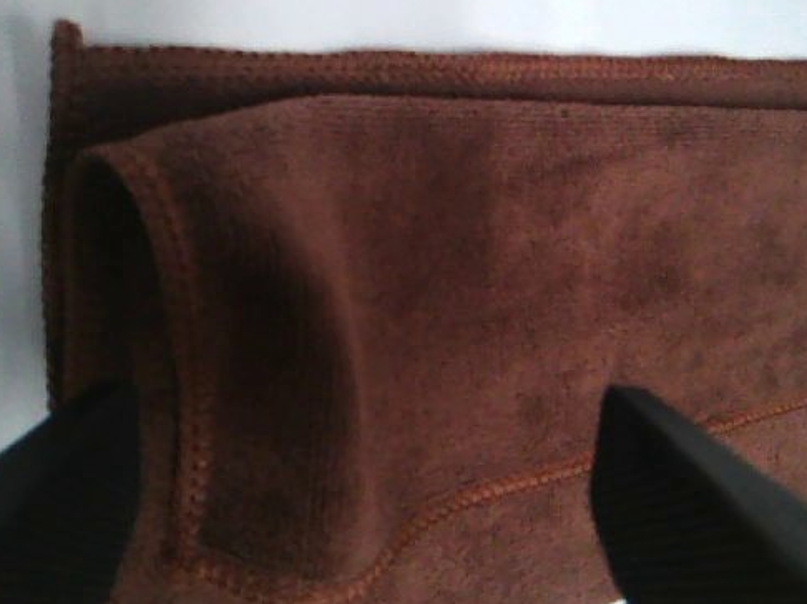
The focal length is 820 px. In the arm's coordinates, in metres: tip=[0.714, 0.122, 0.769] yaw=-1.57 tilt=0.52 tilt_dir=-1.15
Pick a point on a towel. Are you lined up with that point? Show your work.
Towel: pixel (508, 284)
Going straight down, the gripper lands at: (266, 362)
Offset right in the image ~ 0.057 m
Offset up in the image ~ 0.010 m
Image right, in the arm's axes = (cos(yaw), sin(yaw)) = (cos(-1.57), sin(-1.57)) = (0.001, -1.000)
Image up, in the arm's axes = (-sin(yaw), cos(yaw)) = (1.000, 0.001)
Move = offset right * image right + offset up * image up = 0.057 * (0.001, -1.000) + 0.010 * (1.000, 0.001) = (0.010, -0.057) m
Target = tip + move = (0.714, 0.122) + (0.010, -0.057) = (0.724, 0.065) m
Length of the move = sqrt(0.010**2 + (-0.057)**2) = 0.058 m
Lined up (within 0.02 m)? 0.058 >= 0.02, so no
